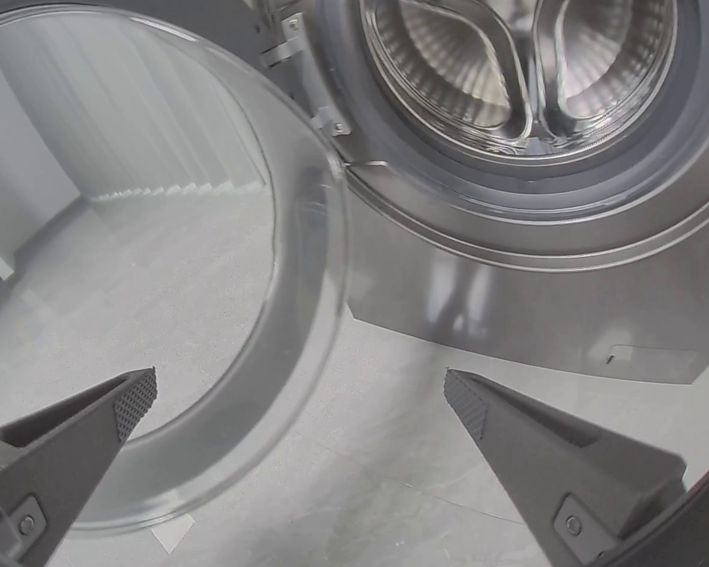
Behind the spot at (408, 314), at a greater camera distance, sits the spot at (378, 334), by 0.102 metres.
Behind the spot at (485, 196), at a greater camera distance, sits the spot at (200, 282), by 0.629 metres.
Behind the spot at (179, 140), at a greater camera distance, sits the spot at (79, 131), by 0.295 metres.
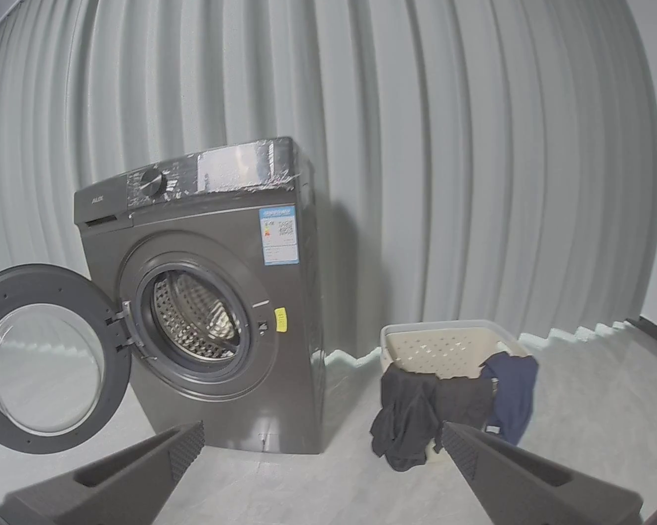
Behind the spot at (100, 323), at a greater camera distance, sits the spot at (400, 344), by 0.281 metres.
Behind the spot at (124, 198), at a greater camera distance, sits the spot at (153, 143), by 0.475 metres.
